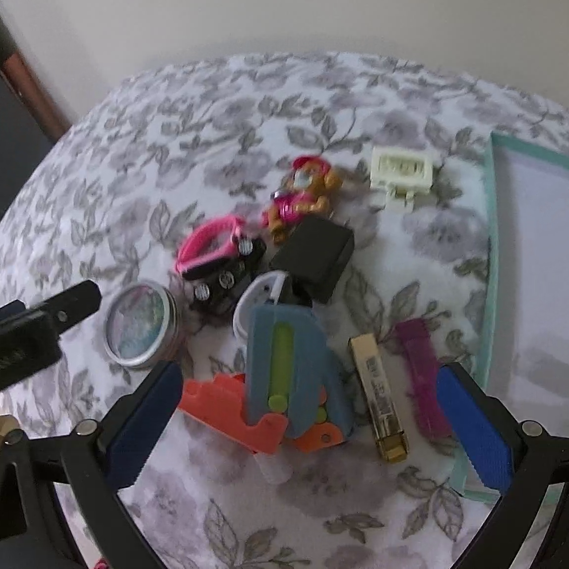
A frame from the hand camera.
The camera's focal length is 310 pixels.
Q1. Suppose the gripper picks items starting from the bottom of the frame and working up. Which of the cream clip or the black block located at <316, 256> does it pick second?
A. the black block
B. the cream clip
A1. B

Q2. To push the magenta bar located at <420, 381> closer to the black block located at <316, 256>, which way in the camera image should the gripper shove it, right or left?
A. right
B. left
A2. B

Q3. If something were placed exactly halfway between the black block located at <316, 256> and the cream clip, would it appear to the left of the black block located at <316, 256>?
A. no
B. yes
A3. A

